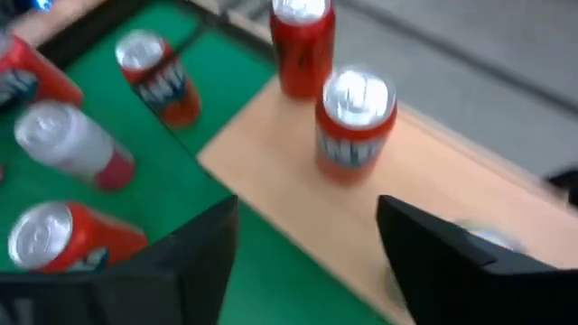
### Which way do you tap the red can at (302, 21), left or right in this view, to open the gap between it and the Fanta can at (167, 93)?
Right.

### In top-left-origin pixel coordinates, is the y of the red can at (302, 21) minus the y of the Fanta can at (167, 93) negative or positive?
Negative.

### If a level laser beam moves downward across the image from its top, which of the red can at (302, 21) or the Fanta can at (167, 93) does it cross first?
The red can.

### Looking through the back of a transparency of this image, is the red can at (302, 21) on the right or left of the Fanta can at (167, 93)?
Left.

